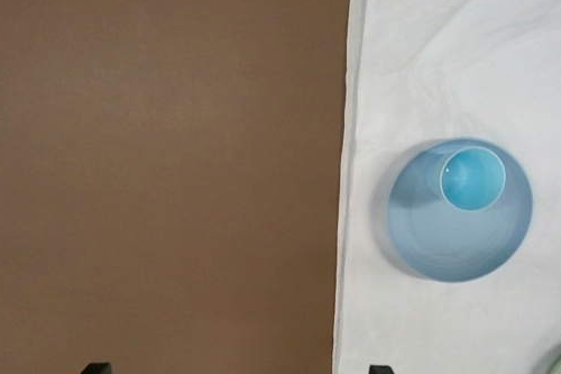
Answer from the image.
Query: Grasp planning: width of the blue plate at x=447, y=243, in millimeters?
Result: Around 195 millimeters across.
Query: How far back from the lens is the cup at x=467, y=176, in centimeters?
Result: The depth is 57.2 centimeters.
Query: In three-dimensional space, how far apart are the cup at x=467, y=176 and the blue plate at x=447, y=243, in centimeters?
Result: Looks like 9.8 centimeters.
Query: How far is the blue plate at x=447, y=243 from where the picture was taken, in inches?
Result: Close to 24.1 inches.
